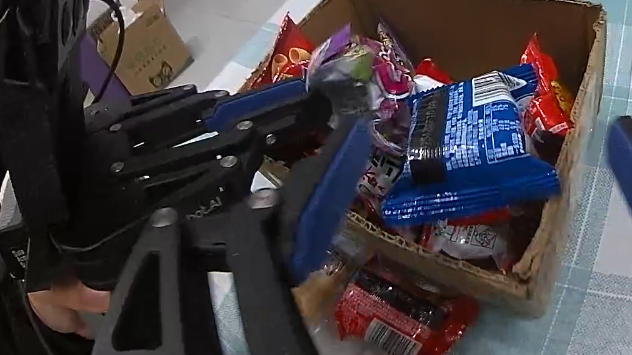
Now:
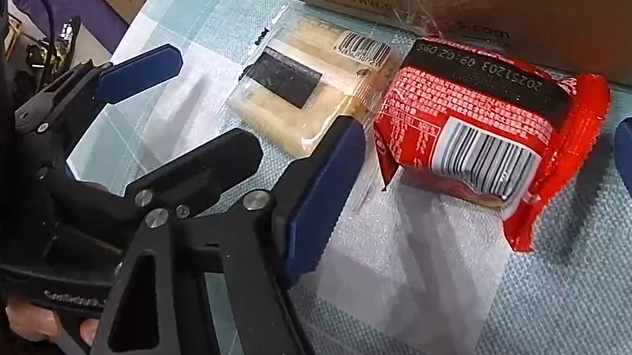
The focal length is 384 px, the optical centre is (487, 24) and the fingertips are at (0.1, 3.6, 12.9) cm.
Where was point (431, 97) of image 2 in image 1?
[364, 305]
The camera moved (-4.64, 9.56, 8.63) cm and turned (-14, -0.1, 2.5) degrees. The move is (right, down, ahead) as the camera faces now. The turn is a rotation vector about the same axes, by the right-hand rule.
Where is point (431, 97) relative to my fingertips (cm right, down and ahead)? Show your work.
Match in image 1: (364, 305)
Lens distortion: too large to triangulate
Estimated depth ≈ 11.4 cm
Right of the camera = (x - centre x) * depth / focal length = (431 - 487) * 11.4 / 384 = -1.7 cm
Down from the camera = (y - centre y) * depth / focal length = (97 - 24) * 11.4 / 384 = 2.2 cm
From the fingertips = (right, down, depth) - fingertips = (-1.7, 2.2, 11.4) - (0.1, 3.6, 12.9) = (-1.8, -1.4, -1.5) cm
Between the fingers? maybe
